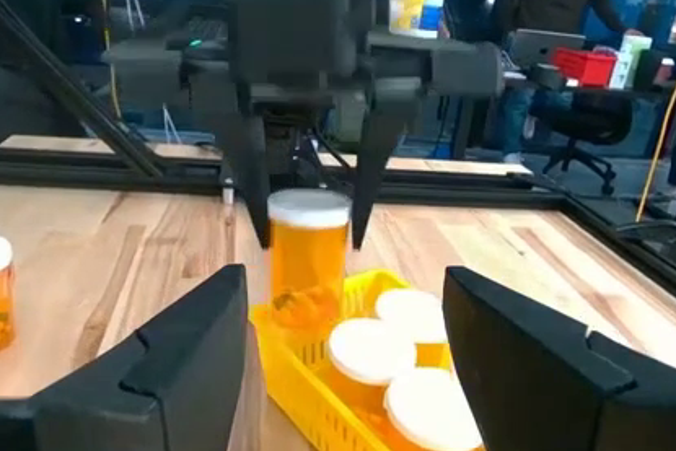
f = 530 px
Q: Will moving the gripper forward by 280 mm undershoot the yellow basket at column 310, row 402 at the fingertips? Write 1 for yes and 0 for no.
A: 0
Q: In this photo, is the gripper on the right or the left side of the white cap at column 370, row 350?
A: left
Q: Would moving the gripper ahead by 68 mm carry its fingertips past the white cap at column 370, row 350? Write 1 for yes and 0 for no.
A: 0
